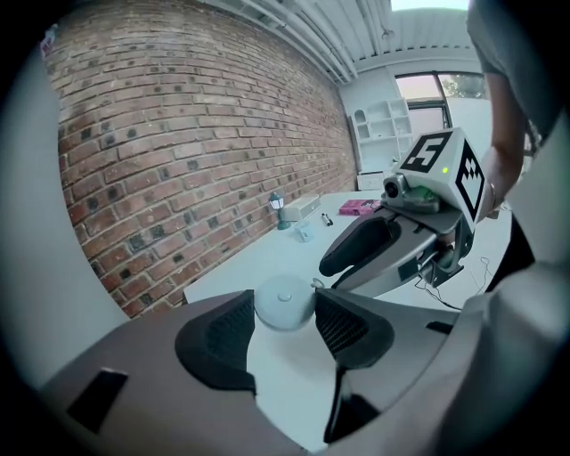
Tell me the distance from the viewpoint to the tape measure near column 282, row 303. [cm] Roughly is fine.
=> Approximately 9 cm.
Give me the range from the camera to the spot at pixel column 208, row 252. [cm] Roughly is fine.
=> Approximately 49 cm.
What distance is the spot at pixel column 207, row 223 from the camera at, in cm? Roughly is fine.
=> Approximately 48 cm.
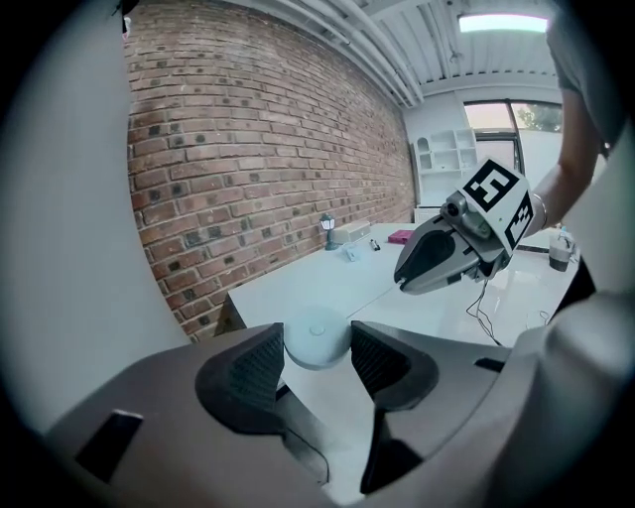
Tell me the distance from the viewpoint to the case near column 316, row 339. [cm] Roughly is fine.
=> Approximately 9 cm.
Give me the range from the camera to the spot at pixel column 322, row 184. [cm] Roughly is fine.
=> Approximately 80 cm.
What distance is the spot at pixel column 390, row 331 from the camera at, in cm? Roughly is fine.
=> Approximately 7 cm.
